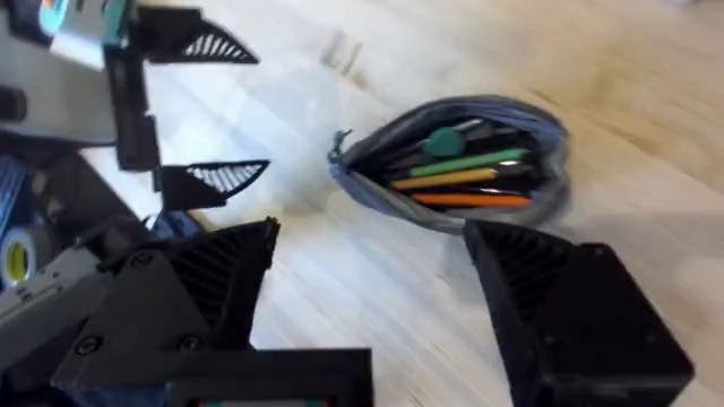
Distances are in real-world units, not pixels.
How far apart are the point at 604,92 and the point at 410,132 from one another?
187mm

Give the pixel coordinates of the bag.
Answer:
(390,187)

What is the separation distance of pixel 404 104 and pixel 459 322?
249 millimetres

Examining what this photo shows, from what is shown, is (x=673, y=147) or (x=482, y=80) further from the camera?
(x=482, y=80)

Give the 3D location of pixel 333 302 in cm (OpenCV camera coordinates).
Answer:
(-4.1, 12.7, 50.4)

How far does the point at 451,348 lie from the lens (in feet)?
1.445

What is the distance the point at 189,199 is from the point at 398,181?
0.663ft

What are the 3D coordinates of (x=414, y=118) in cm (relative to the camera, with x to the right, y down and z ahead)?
(4.5, -7.6, 39.3)

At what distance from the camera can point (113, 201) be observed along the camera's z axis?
693 mm

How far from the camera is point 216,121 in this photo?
1.967 ft

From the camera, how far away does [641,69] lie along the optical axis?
1.248 ft

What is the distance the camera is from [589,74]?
39.8cm

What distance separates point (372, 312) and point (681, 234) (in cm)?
31.0

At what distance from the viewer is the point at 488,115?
38.2cm

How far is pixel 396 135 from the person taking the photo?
0.403 meters

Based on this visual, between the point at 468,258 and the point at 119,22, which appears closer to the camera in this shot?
the point at 119,22

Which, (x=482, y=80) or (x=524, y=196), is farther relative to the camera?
(x=482, y=80)

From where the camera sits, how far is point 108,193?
2.301 feet
